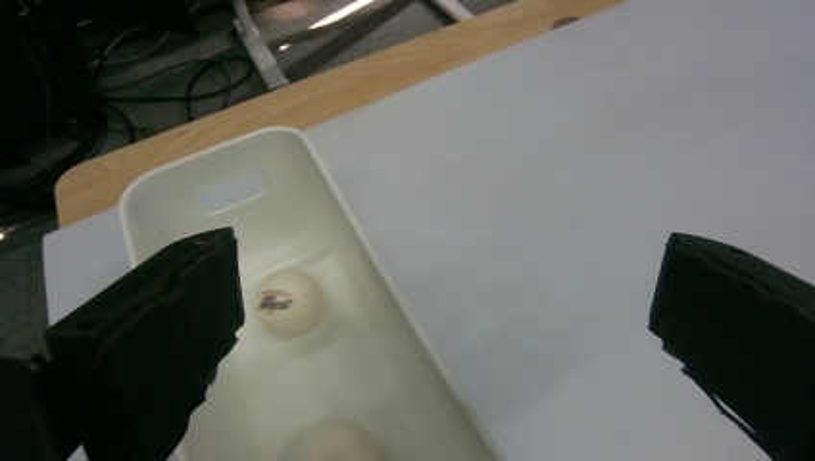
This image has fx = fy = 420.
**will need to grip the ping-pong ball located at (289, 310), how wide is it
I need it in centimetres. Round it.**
4 cm.

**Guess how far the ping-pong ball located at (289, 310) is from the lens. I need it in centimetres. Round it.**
24 cm.

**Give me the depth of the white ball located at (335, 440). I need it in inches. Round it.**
9 in.

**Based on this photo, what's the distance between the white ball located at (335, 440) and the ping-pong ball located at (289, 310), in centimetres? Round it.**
8 cm.

